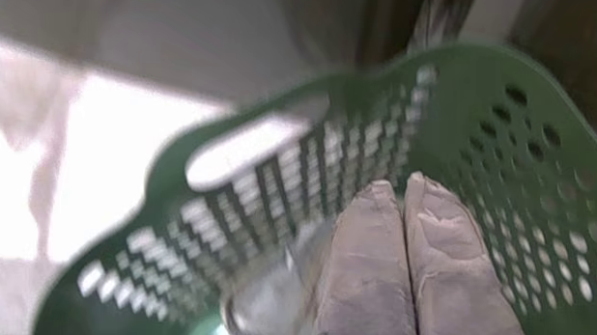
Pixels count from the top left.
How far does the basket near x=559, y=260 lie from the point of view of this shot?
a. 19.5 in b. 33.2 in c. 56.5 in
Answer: a
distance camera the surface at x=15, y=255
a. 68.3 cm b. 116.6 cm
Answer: a
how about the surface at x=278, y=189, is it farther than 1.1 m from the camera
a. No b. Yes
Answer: a
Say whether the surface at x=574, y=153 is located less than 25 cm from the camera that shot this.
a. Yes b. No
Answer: b
